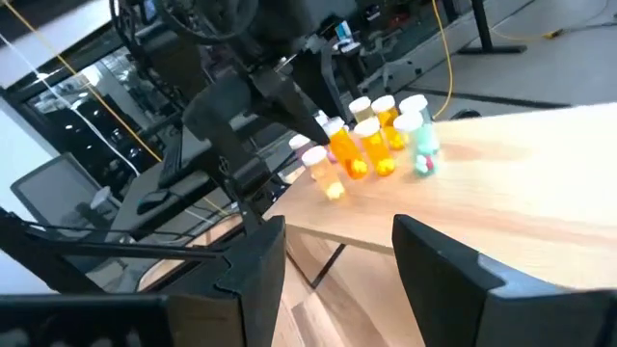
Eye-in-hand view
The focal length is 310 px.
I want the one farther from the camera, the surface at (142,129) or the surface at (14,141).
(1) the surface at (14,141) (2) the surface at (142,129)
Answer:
(2)
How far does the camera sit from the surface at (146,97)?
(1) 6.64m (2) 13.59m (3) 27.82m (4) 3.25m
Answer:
(4)
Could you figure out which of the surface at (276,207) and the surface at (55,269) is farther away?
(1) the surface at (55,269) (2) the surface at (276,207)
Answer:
(1)
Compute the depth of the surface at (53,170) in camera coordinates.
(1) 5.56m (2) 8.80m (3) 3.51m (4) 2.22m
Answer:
(4)
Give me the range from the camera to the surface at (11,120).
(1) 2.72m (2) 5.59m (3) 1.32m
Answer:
(1)
